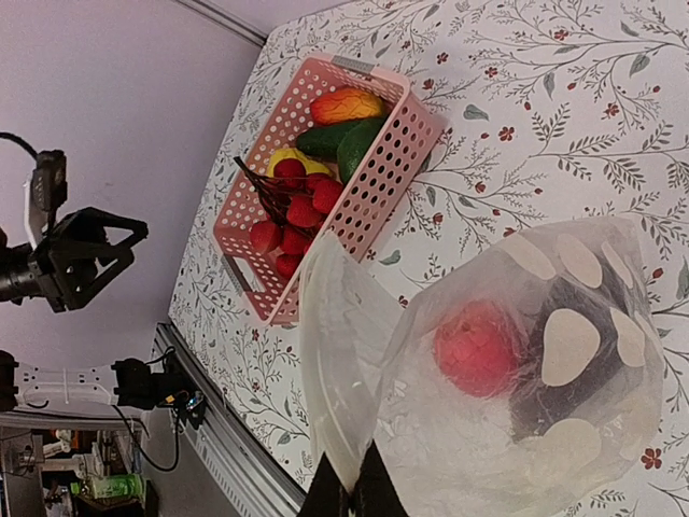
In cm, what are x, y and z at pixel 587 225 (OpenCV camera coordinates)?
(19.5, -2.5, 25.2)

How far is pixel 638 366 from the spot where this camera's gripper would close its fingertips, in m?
0.231

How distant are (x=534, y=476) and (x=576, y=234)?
193mm

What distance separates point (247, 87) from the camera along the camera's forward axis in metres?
0.724

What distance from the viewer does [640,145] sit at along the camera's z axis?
22.9 cm

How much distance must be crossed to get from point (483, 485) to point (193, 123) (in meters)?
0.820

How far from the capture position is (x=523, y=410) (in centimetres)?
23.3

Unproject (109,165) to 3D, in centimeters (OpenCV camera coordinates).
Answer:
(-49.1, -18.9, 63.7)

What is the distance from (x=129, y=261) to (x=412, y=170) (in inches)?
11.62

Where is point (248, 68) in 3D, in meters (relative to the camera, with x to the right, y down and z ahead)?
(-0.234, -0.448, 0.776)

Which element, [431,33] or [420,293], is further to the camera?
[431,33]

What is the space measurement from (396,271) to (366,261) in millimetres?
43

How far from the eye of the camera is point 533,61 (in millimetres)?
306

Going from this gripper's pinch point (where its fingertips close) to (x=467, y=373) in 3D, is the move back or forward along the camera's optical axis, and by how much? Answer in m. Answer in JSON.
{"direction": "forward", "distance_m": 0.151}

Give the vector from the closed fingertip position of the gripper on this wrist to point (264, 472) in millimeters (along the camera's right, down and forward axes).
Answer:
(-119, 257, 364)

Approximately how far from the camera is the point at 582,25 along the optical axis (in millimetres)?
269

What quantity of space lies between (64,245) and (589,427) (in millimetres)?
448

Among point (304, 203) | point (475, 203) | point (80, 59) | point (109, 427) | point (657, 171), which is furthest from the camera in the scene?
point (109, 427)

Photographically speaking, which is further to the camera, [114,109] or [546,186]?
[114,109]

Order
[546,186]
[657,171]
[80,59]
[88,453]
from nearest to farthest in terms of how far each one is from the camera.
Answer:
[657,171] < [546,186] < [80,59] < [88,453]

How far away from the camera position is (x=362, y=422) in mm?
85

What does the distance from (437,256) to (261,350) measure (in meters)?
0.296

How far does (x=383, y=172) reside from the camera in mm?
348

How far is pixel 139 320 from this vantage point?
77.3cm

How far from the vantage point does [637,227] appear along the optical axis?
8.89 inches

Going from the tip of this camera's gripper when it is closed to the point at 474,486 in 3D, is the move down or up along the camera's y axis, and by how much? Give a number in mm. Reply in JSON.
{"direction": "down", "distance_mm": 119}

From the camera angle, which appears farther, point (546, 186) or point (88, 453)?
point (88, 453)
